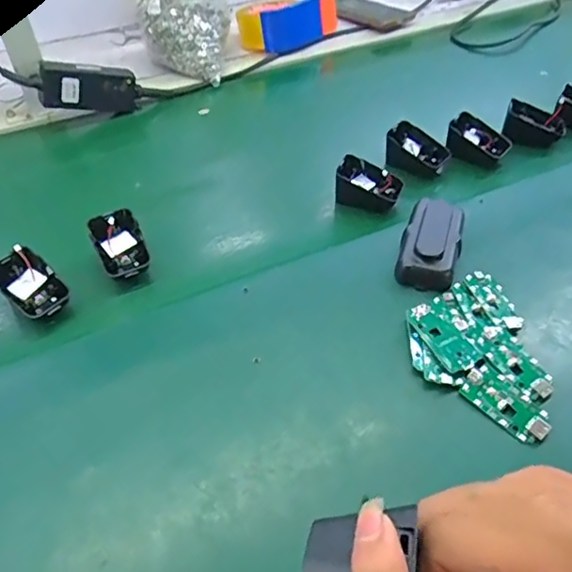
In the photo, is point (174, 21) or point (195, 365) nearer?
point (195, 365)

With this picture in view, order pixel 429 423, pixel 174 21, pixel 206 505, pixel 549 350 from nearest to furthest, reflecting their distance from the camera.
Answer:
pixel 206 505, pixel 429 423, pixel 549 350, pixel 174 21

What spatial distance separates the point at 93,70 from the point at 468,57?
0.598 meters

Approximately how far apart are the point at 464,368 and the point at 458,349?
1.7 centimetres

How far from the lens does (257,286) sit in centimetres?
50.0

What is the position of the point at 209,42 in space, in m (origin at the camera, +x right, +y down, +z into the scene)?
(-0.111, -0.351, 0.797)

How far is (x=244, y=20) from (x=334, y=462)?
706mm

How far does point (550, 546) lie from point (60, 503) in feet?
1.023

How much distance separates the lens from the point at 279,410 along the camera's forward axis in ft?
1.356

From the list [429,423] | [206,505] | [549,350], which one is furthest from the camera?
[549,350]

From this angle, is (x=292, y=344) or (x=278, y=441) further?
(x=292, y=344)

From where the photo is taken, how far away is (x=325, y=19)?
2.912 ft

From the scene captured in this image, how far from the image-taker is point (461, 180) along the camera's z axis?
2.080 feet

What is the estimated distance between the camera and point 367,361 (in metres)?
0.439

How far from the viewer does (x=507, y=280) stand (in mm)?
497

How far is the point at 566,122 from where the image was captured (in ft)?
2.211

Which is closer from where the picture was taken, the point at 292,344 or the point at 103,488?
the point at 103,488

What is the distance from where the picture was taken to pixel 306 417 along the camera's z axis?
0.410m

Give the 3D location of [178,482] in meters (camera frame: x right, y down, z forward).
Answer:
(-0.073, 0.133, 0.374)

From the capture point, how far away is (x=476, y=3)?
1063 mm

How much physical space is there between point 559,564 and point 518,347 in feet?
0.940

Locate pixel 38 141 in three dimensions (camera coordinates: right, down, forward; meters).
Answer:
(-0.340, -0.198, 0.758)

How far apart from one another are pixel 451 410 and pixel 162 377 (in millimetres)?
221
